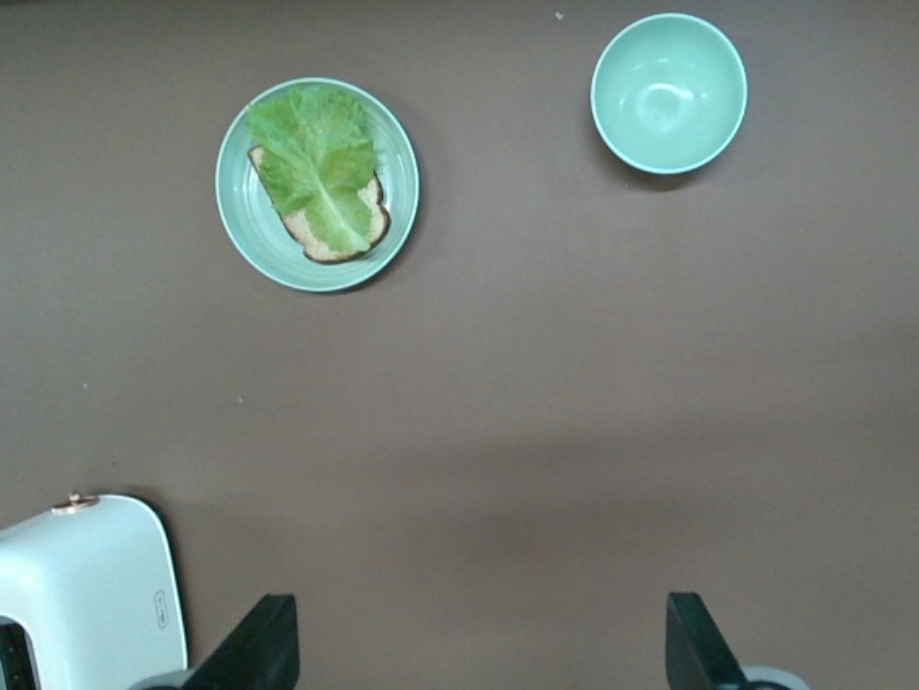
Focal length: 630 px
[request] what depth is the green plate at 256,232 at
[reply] 61.8 cm, roughly.
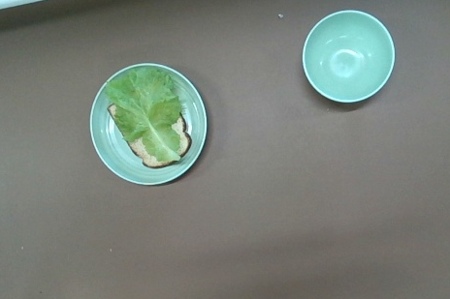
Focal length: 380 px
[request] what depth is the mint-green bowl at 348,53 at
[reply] 59.1 cm, roughly.
